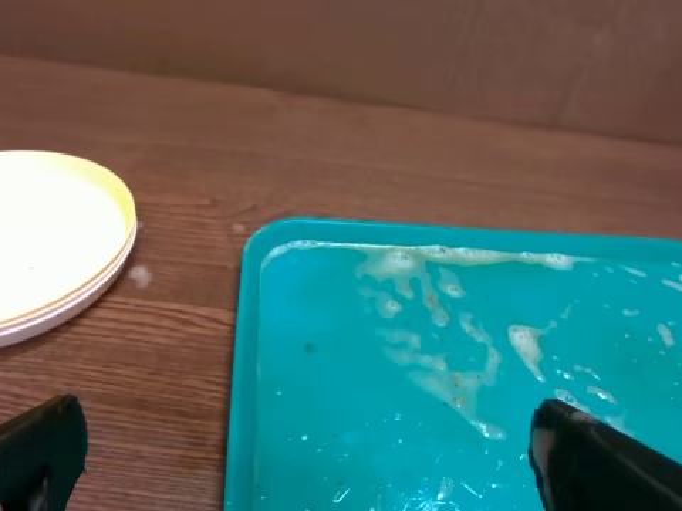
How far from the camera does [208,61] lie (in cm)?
56.8

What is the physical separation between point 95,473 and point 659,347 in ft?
1.183

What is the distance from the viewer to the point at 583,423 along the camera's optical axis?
3.27 inches

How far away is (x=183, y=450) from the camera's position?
22.4 cm

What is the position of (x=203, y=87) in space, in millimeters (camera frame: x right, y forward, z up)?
(-168, 555, 207)

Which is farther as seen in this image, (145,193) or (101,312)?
(145,193)

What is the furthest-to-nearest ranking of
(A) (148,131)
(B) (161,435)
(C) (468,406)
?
(A) (148,131), (C) (468,406), (B) (161,435)

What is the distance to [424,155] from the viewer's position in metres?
0.503

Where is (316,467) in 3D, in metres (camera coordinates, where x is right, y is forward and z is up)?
(-0.013, 0.228, -0.106)

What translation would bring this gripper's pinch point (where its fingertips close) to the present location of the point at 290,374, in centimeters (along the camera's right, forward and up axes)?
(-2.2, 17.2, -3.5)

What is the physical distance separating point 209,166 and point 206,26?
225 mm

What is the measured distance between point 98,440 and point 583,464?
22.0 cm

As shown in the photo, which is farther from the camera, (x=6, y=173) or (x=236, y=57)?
(x=236, y=57)

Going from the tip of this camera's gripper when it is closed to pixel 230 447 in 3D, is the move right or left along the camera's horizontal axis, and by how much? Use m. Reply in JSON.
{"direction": "left", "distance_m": 0.045}

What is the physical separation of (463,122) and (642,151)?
22.9cm

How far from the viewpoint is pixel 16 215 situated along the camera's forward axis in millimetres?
323

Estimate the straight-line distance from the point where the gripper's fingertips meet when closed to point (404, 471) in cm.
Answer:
16.4

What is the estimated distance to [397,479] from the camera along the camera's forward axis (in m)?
0.231

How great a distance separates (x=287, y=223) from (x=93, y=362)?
0.164 metres

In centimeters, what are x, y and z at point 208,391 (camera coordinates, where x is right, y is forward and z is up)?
(-7.4, 25.1, -7.5)

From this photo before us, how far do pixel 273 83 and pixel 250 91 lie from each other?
0.036 m

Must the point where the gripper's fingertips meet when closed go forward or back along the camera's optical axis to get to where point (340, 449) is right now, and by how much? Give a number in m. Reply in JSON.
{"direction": "forward", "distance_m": 0.143}

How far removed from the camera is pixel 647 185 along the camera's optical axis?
1.744ft

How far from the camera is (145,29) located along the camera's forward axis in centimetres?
54.4

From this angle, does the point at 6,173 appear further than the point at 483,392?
Yes

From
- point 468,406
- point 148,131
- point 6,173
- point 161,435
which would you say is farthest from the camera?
point 148,131

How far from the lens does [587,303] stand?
1.172 ft
